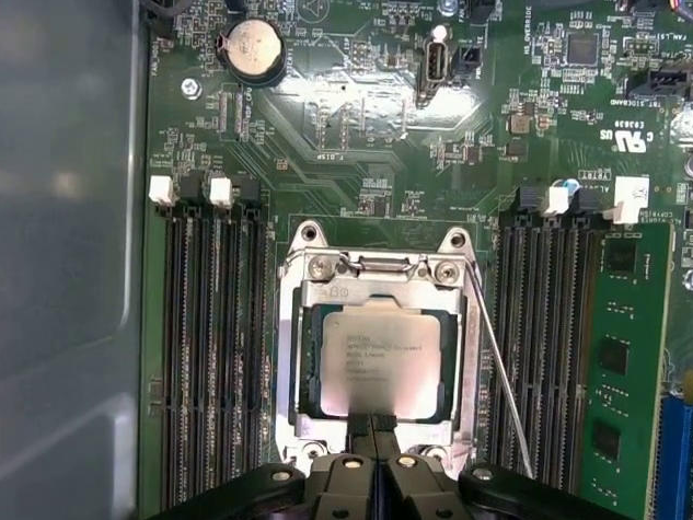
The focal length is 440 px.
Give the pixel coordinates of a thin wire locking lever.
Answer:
(500, 371)

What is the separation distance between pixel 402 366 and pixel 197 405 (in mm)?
79

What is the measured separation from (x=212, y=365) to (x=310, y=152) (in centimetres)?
8.8

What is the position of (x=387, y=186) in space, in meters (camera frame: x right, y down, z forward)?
(0.015, -0.027, 0.164)

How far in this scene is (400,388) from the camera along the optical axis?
0.157 metres

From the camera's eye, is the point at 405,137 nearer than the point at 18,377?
No

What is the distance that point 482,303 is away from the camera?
0.162 metres

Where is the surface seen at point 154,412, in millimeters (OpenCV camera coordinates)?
(-73, 58, 163)

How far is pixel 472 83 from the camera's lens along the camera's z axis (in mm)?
163

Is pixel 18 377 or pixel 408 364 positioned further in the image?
pixel 408 364

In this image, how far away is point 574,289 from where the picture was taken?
0.161m

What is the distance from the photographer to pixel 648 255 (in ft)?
0.448

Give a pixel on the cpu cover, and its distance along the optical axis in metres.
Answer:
(291, 360), 0.163 metres

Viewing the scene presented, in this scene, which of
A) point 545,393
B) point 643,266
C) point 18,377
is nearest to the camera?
point 18,377

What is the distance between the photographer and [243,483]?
100 millimetres

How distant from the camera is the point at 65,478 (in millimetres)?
129

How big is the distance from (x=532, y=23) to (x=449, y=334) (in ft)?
0.397

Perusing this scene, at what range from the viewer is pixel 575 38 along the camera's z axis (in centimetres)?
16.3

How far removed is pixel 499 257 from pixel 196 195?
0.364ft

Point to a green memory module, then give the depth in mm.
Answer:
(616, 360), 145 mm
